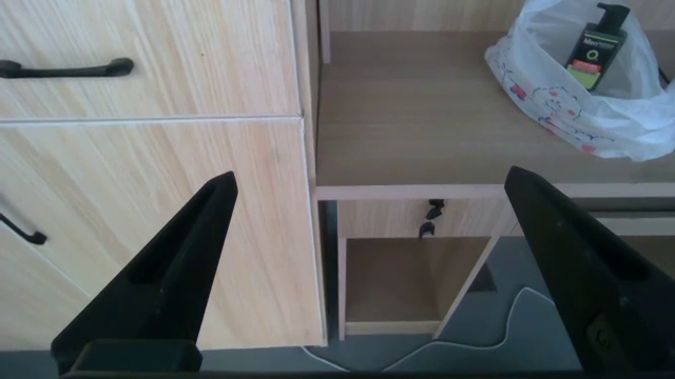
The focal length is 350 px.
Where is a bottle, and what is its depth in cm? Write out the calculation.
Location: (603, 36)
Endpoints: (581, 34), (616, 53)
Span in the image = sqrt((616 - 581)**2 + (53 - 34)**2) = 40 px
True span ~ 6.2 cm
Depth = focal length * true span / span in the image = 350 * 6.2 / 40 = 54.2 cm
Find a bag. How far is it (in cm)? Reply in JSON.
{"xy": [615, 121], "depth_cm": 45.5}
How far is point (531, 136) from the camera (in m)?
0.536
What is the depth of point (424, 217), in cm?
53.2
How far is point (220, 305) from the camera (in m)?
0.782
